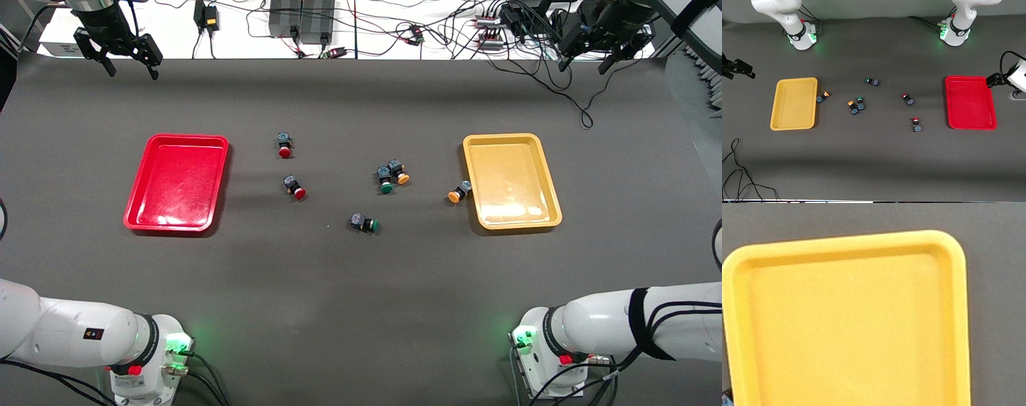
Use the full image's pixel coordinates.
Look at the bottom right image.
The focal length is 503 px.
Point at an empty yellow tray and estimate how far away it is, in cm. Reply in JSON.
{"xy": [849, 380], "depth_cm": 59.4}
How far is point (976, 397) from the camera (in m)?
0.583
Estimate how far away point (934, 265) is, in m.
0.562
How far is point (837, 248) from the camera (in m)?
0.545
